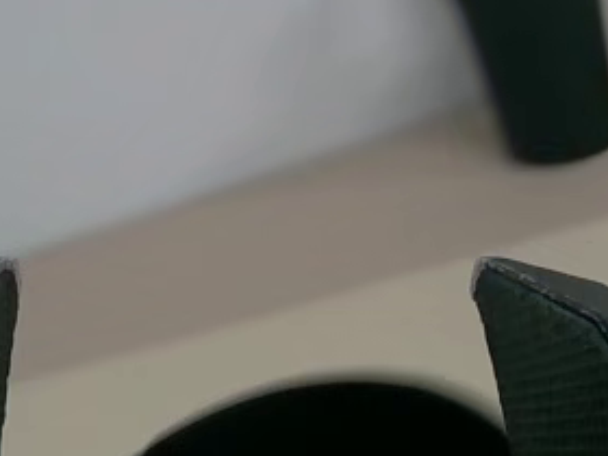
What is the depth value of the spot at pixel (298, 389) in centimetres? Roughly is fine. 17 cm
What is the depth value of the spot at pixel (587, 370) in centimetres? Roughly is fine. 8 cm
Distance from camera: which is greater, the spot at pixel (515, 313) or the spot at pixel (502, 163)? The spot at pixel (502, 163)
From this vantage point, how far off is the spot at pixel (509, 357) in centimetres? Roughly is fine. 10 cm
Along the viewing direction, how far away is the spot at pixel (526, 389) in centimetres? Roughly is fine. 10 cm
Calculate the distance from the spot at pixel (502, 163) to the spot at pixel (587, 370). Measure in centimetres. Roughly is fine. 45 cm
